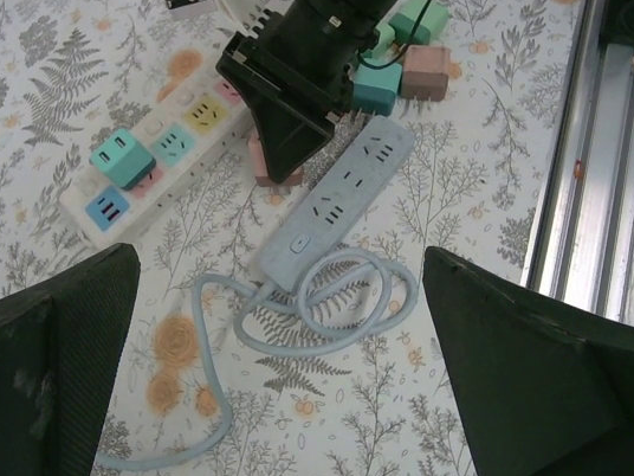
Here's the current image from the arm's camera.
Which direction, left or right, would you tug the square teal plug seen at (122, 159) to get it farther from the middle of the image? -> Left
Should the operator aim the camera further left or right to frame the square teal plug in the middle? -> Left
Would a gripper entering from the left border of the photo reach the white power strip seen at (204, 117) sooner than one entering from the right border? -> Yes
